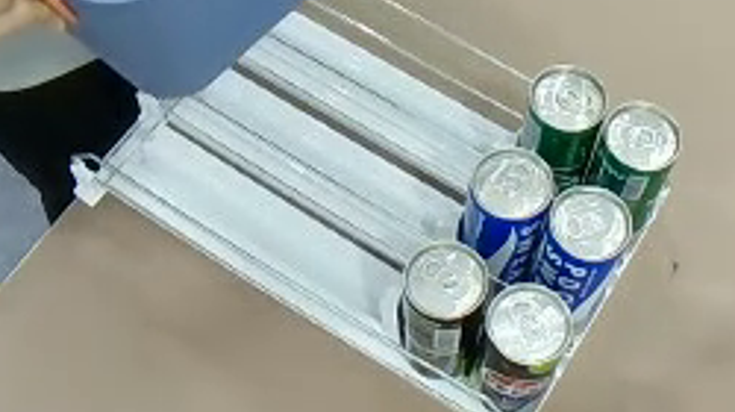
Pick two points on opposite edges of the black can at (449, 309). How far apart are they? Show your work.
True span ~ 4.9 cm
Edges: (400, 304), (482, 313)
Span in pixels = sqrt((482 - 400)**2 + (313 - 304)**2) = 82 px
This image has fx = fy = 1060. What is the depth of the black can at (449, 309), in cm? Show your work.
Depth = focal length * true span / span in pixels = 1060 * 4.9 / 82 = 63.3 cm
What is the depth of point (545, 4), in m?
0.898
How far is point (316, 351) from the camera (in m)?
0.728
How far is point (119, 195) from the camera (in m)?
0.761
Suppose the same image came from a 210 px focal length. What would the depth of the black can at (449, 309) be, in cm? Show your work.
Depth = focal length * true span / span in pixels = 210 * 4.9 / 82 = 12.5 cm
